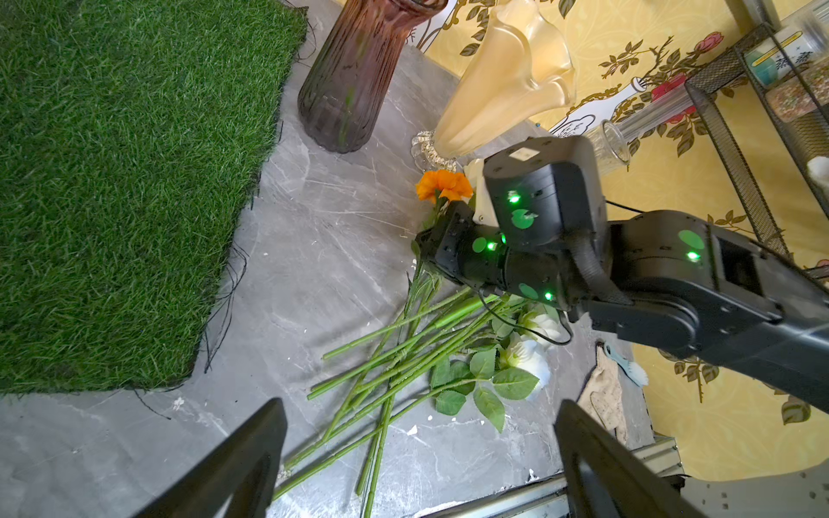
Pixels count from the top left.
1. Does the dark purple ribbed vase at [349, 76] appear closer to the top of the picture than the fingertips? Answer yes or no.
Yes.
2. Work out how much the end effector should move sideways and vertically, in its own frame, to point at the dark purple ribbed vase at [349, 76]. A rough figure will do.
Left by 0.07 metres / up by 0.11 metres.
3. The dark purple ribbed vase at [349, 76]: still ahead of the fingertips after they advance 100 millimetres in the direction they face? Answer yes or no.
Yes.
